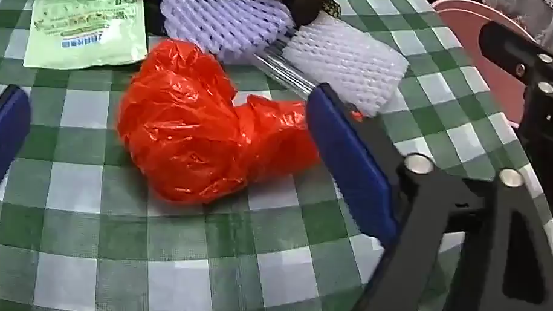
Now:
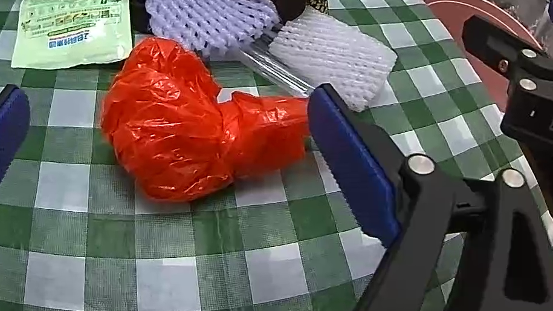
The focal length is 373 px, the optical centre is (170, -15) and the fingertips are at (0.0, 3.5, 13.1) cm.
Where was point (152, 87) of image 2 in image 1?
[171, 89]
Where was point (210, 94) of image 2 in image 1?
[227, 97]
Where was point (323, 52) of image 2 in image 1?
[336, 57]
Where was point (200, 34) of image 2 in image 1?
[215, 37]
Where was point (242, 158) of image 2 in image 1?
[257, 161]
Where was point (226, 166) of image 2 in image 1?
[241, 169]
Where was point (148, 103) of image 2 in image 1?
[166, 104]
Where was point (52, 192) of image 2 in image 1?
[64, 192]
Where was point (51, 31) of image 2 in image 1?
[64, 31]
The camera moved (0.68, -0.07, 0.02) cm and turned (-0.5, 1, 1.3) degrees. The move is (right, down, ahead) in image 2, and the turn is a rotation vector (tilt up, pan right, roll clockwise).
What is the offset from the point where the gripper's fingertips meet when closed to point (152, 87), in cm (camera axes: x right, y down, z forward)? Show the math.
Match in image 1: (171, 89)
Lens distortion: small
Without the rotation = (171, 89) rotated by (0.5, -1, -1.3) degrees = (167, 86)
Shift in x = 167 - 152 = 15 px
Pixels from centre = 167 - 170 = -3 px
Depth = (focal length × move right - pixels from centre × move ahead) / shift = (373 × 0.68 - (-3) × 0.02) / 15 = (253.64 - (-0.06)) / 15 = 253.7 / 15 = 16.9 cm
Right of the camera ≈ -0.8 cm
Down from the camera ≈ 4.8 cm
From the fingertips = (right, down, depth) - fingertips = (-0.8, 4.8, 16.9) - (0.0, 3.5, 13.1) = (-0.8, 1.3, 3.8) cm
Would the fingertips close on that exact spot? no
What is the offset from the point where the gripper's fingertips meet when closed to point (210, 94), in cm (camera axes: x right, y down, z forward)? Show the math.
Match in image 1: (227, 97)
Lens distortion: small
Without the rotation = (227, 97) rotated by (0.5, -1, -1.3) degrees = (223, 92)
Shift in x = 223 - 210 = 13 px
Pixels from centre = 223 - 170 = 53 px
Depth = (focal length × move right - pixels from centre × move ahead) / shift = (373 × 0.68 - 53 × 0.02) / 13 = (253.64 - 1.06) / 13 = 252.58 / 13 = 19.4 cm
Right of the camera ≈ 2.2 cm
Down from the camera ≈ 5.9 cm
From the fingertips = (right, down, depth) - fingertips = (2.2, 5.9, 19.4) - (0.0, 3.5, 13.1) = (2.2, 2.4, 6.3) cm
Would the fingertips close on that exact spot? no
